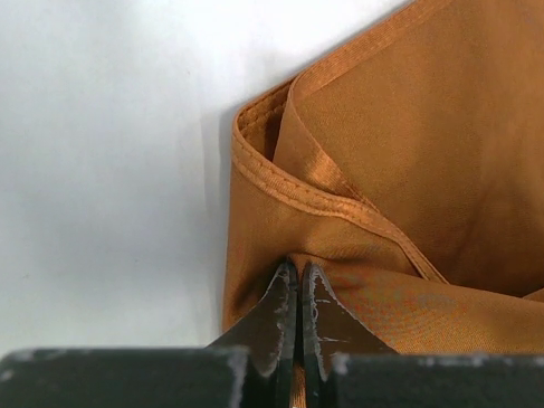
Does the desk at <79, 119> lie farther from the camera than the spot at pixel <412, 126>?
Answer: nope
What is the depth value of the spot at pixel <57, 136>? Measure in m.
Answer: roughly 0.123 meters
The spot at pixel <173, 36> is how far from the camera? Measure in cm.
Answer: roughly 13.1 centimeters
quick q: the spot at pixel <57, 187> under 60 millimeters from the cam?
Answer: nope
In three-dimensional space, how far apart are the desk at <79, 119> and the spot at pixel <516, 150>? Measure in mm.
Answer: roughly 179 millimeters
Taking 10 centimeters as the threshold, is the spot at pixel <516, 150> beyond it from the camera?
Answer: yep
